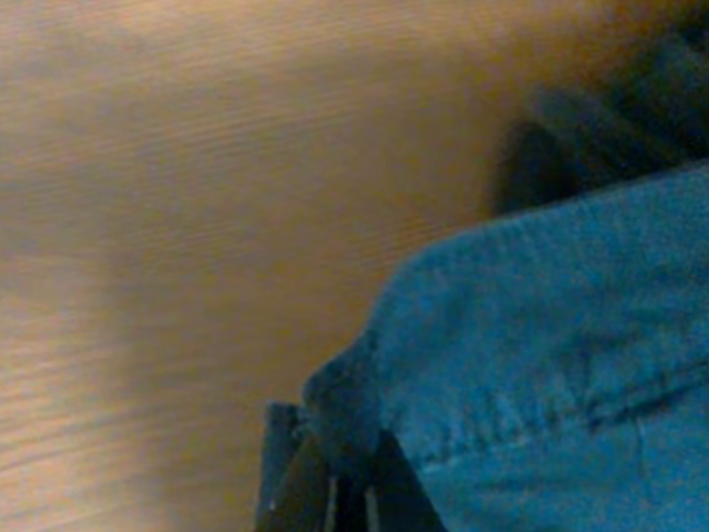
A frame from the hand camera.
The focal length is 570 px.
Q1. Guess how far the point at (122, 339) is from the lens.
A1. 19.5 cm

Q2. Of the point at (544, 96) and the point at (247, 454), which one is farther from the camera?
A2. the point at (544, 96)

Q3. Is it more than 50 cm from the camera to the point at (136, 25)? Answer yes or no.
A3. no

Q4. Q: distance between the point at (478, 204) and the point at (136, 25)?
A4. 15.2 cm

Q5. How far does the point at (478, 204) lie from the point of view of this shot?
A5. 22.7 cm

